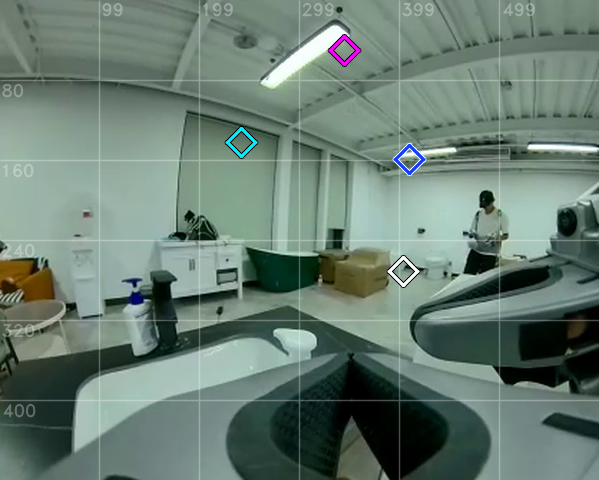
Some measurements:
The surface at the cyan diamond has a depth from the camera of 3.48 m.
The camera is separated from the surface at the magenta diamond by 2.00 m.
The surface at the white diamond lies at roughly 4.92 m from the camera.
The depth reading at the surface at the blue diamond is 4.90 m.
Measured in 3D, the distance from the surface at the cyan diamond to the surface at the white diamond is 4.50 m.
